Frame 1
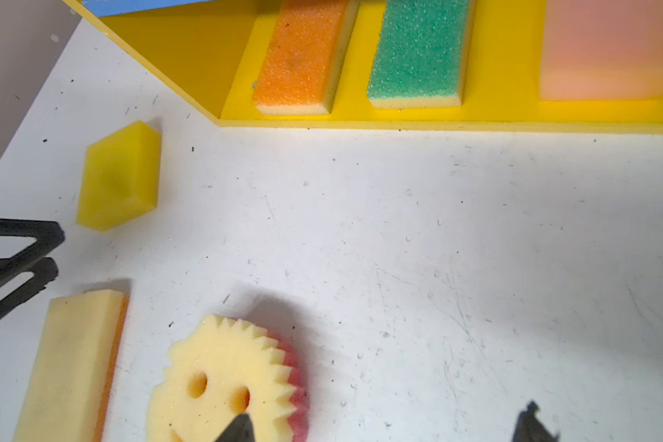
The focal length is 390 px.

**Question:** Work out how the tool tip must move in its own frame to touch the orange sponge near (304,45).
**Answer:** 6.3 centimetres to the left, 5.3 centimetres up, 29.6 centimetres forward

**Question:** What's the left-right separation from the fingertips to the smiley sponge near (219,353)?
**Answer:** 10.3 centimetres to the left

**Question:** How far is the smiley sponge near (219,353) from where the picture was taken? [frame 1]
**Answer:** 25.3 centimetres

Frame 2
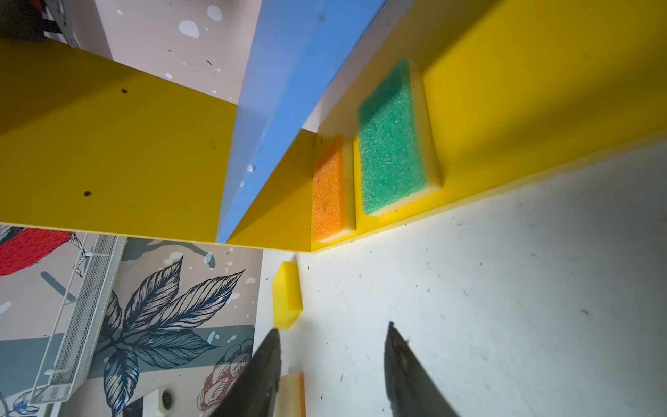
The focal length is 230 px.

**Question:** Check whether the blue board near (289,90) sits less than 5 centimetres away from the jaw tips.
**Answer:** no

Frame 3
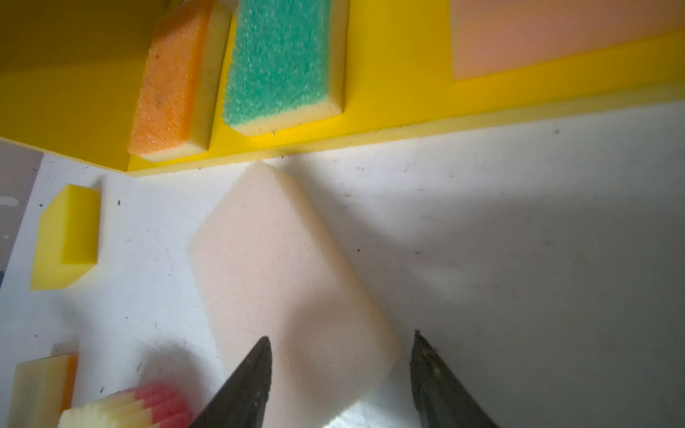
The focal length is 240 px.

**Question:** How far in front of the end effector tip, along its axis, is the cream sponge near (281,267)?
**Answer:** 2.6 centimetres

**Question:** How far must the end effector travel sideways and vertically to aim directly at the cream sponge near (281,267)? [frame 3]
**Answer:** 2.6 centimetres to the left, 1.6 centimetres up

